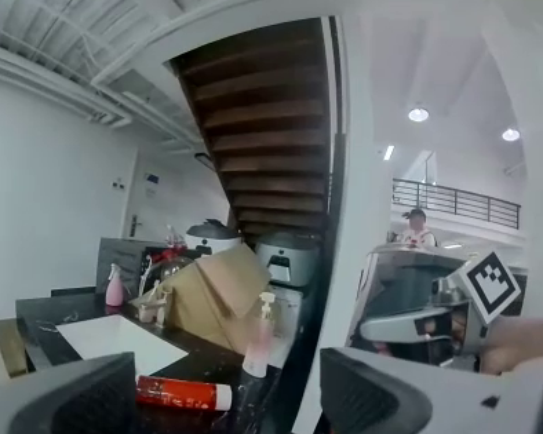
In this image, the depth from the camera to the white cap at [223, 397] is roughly 33 cm.
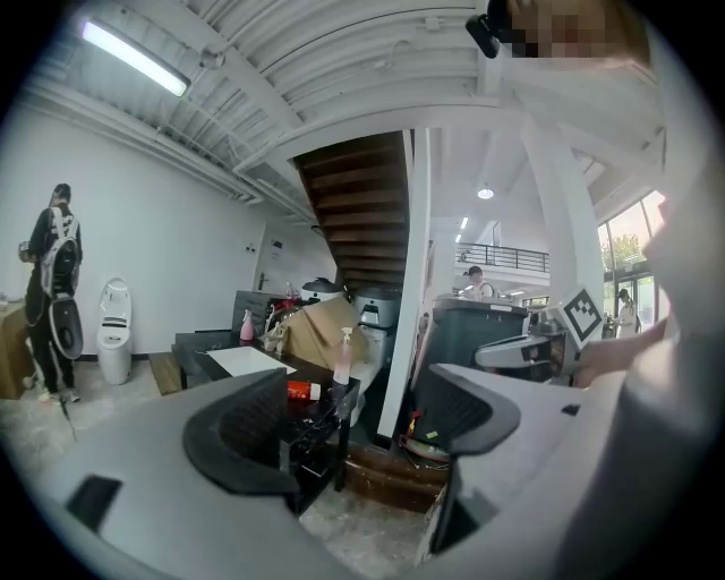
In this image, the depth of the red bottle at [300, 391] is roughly 53 cm.
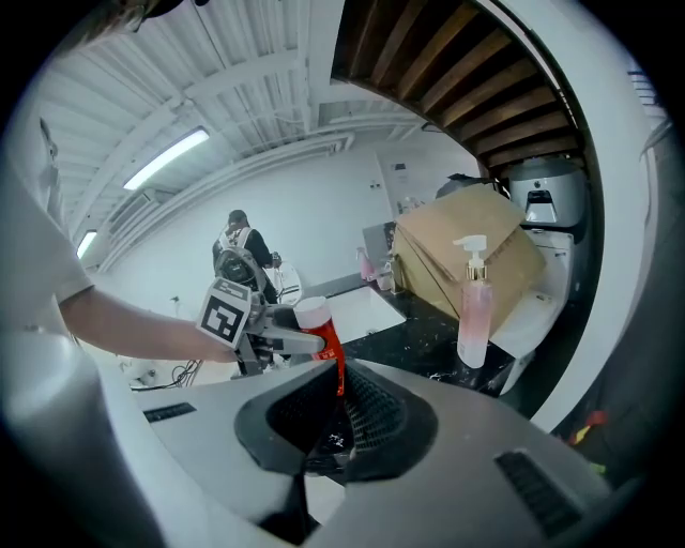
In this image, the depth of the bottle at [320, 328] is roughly 25 cm.
